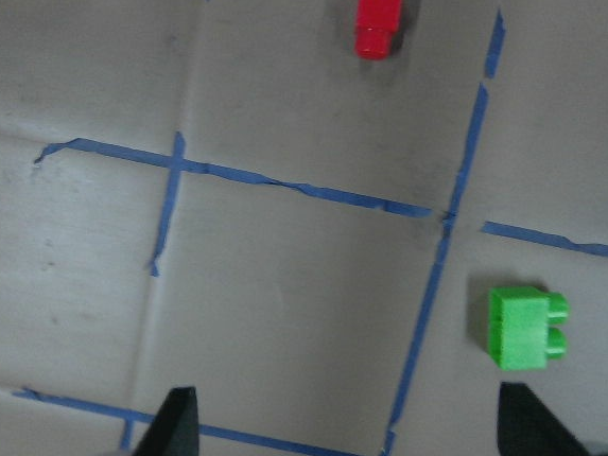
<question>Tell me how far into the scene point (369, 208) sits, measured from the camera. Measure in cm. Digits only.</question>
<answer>42.2</answer>
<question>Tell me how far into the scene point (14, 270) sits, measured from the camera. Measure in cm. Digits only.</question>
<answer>44.3</answer>
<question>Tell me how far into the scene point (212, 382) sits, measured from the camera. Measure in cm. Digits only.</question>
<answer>45.6</answer>
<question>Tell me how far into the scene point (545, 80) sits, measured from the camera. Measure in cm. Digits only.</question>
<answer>39.7</answer>
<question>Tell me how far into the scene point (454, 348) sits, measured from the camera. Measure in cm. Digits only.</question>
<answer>44.2</answer>
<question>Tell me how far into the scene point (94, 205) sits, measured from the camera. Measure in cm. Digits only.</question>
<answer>42.9</answer>
